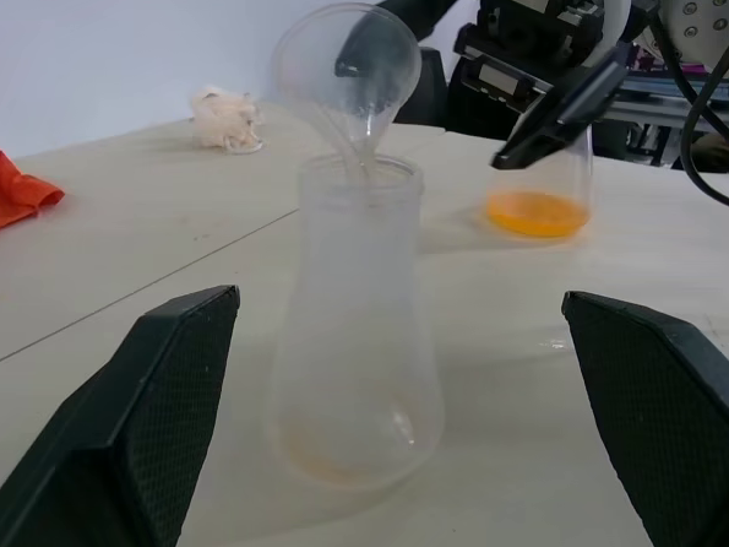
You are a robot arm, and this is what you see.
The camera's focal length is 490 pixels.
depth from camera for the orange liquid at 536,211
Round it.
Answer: 17 inches
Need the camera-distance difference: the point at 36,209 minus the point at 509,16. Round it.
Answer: 10 inches
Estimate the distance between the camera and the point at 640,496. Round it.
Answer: 3 inches
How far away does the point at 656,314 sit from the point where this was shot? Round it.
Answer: 3 inches
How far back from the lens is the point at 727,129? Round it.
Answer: 11 inches
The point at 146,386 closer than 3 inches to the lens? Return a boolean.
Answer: true
